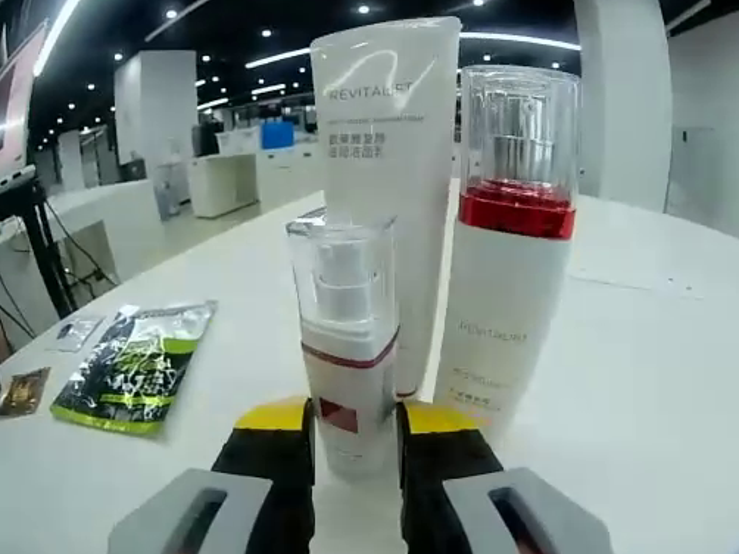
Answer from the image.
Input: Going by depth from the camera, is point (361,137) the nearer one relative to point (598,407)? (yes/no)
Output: yes
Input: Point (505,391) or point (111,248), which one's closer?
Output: Going with point (505,391).
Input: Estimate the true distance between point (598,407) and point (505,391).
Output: Close to 120mm.
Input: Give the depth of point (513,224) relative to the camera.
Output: 81mm from the camera.
